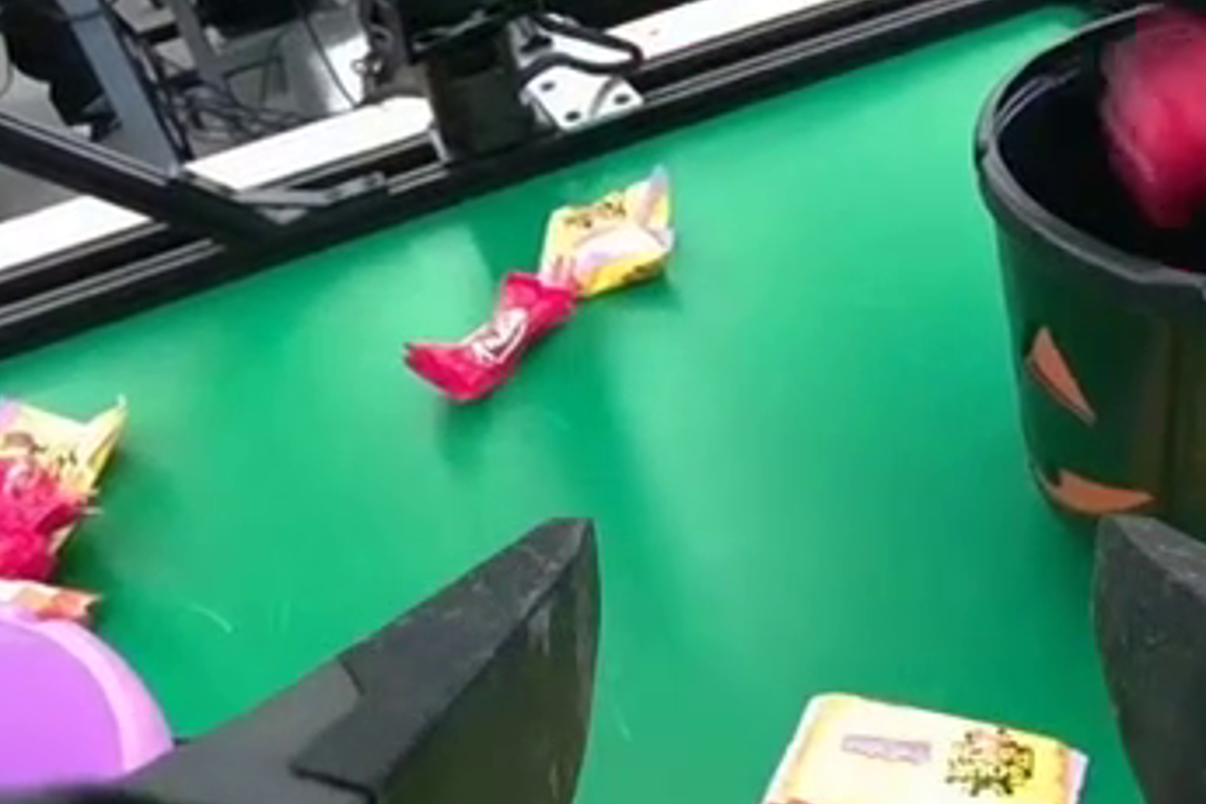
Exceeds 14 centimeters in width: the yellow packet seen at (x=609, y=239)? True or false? false
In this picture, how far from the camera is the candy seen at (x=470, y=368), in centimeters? 47.5 centimeters
